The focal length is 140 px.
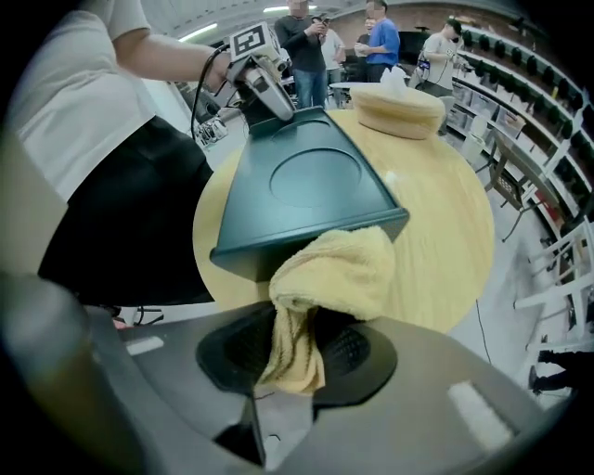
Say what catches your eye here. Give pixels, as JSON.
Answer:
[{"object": "cloth", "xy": [339, 270]}]

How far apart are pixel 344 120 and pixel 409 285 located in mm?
496

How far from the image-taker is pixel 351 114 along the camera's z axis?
394 millimetres

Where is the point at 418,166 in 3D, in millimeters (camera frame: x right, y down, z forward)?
(240, -131, 216)

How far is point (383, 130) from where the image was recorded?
281mm

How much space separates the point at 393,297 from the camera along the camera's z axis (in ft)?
0.421

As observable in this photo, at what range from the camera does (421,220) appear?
0.163 meters

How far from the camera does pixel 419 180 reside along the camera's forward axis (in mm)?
199

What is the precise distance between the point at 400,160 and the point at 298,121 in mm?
217

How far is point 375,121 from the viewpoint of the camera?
0.279 metres

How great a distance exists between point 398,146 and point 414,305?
1.101ft

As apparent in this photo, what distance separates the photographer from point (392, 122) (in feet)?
0.812

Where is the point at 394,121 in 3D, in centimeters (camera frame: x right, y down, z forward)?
(22.7, -26.0, 24.0)

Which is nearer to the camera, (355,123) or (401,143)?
(401,143)

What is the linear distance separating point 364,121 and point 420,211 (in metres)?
0.316

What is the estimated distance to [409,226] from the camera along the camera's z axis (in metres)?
0.164
